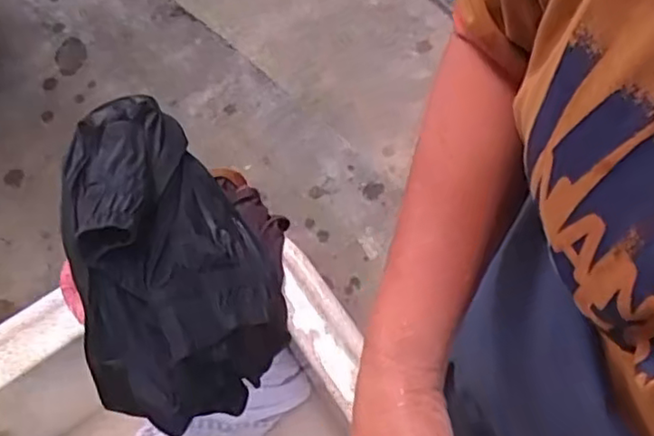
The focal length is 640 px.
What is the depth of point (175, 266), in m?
0.405
